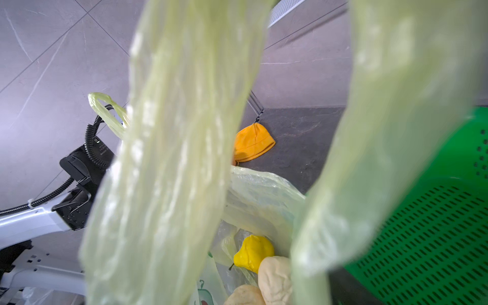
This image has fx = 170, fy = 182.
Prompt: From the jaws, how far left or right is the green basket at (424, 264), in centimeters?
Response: 23.6 cm right, approximately.

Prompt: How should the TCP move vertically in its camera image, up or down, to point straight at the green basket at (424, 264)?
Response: The gripper should go down.

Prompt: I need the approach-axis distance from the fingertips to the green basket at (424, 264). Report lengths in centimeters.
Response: Roughly 7.3 cm.

